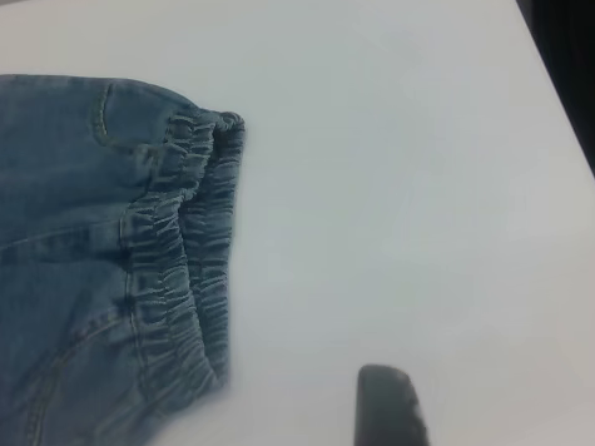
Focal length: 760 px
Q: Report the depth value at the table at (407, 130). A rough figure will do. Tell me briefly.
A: 55 centimetres, roughly.
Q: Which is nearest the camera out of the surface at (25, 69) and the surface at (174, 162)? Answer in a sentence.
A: I'd say the surface at (174, 162).
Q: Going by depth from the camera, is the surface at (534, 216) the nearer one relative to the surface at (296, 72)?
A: yes
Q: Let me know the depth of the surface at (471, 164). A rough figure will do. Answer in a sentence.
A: It's about 53 centimetres away.
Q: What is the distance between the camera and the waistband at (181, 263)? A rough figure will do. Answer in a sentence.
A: That's 51 centimetres.
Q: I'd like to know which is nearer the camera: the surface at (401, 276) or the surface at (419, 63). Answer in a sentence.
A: The surface at (401, 276) is closest.
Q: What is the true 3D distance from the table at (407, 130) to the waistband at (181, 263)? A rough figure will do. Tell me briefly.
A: roughly 19 centimetres
